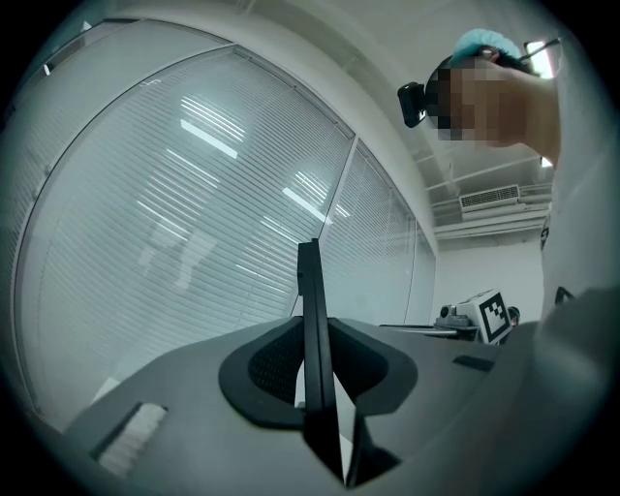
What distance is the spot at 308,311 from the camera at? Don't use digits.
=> Four inches
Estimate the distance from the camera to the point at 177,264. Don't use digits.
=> Thirteen inches
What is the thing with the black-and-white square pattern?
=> It is a white box-like object with a square marker on its side.
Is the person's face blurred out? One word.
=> Yes
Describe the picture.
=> A fisheye view looks up past a dark gripper at a person in a light blue hair cover, in a room with large windows with blinds and bright ceiling lights.
